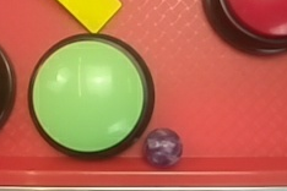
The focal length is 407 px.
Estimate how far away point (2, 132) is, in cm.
28.8
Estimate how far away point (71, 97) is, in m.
0.253
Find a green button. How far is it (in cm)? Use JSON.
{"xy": [90, 94], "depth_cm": 25.3}
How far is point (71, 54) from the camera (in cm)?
25.5
